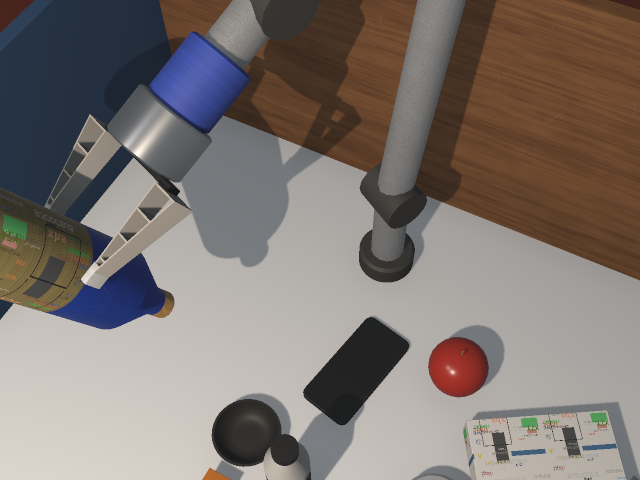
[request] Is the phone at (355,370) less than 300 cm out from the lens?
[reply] yes
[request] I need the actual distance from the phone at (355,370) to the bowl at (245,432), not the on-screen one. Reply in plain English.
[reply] I get 16.2 cm.
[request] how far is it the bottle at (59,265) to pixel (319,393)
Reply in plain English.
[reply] Just about 44.4 cm.
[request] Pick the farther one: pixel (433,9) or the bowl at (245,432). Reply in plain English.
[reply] The bowl at (245,432).
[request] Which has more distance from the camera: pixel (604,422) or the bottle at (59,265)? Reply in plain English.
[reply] The farther one is pixel (604,422).
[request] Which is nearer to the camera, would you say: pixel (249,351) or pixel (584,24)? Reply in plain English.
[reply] Pixel (584,24), it seems.
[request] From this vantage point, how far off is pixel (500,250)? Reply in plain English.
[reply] 114.6 cm.
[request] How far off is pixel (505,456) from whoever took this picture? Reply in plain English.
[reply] It's about 94.6 cm away.
